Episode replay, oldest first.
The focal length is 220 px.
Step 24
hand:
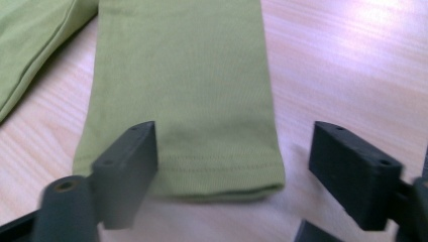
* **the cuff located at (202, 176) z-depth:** 10.7 cm.
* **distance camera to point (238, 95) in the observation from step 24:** 12.8 cm.
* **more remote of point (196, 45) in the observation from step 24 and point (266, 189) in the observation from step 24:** Point (196, 45) in the observation from step 24.
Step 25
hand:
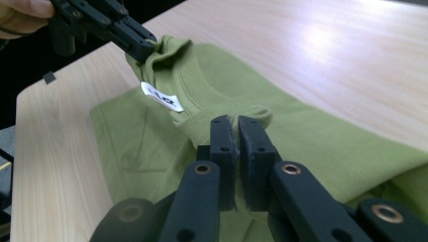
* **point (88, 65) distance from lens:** 45.2 cm.
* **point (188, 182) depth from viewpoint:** 6.5 cm.
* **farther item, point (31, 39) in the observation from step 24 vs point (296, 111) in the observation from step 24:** Point (31, 39) in the observation from step 24.
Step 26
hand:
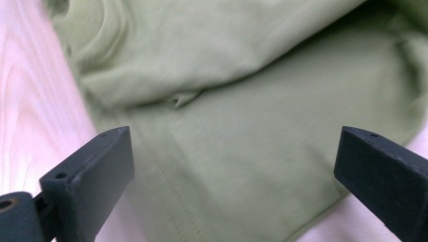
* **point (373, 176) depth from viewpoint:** 7.0 cm.
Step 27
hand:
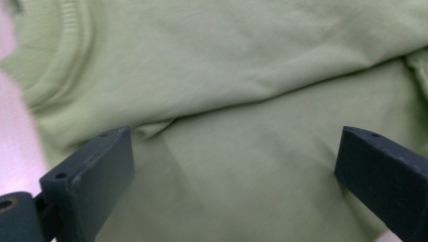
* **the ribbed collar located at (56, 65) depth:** 11.7 cm.
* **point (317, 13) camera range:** 12.8 cm.
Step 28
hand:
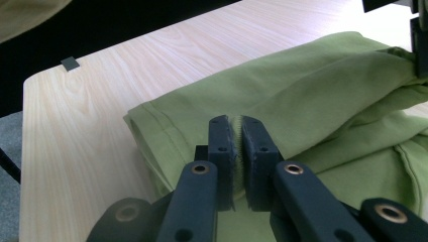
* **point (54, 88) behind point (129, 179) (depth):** 12.7 cm.
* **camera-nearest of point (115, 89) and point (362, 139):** Point (362, 139).
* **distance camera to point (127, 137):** 22.9 cm.
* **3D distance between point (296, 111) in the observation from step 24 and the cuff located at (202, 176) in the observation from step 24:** 6.3 cm.
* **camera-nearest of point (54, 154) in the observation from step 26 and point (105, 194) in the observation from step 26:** Point (105, 194) in the observation from step 26.
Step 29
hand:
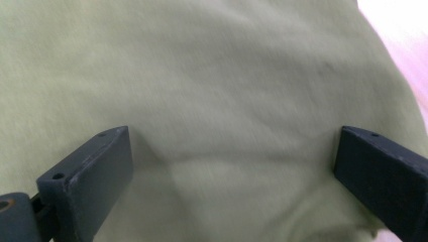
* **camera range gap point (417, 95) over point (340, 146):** 4.8 cm.
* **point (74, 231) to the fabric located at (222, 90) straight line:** 6.7 cm.
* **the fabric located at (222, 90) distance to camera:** 9.1 cm.
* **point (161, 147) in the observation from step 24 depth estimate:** 10.6 cm.
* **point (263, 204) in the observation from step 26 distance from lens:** 9.5 cm.
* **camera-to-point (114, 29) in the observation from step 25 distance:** 19.9 cm.
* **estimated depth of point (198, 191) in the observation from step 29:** 8.6 cm.
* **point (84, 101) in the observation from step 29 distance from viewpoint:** 8.9 cm.
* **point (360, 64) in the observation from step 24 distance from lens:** 13.3 cm.
